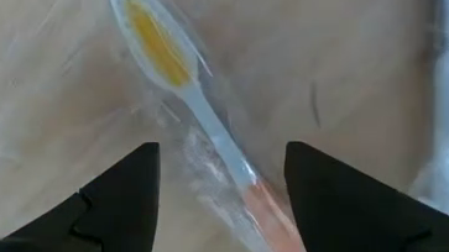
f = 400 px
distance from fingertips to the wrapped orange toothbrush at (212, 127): 0.8 cm.
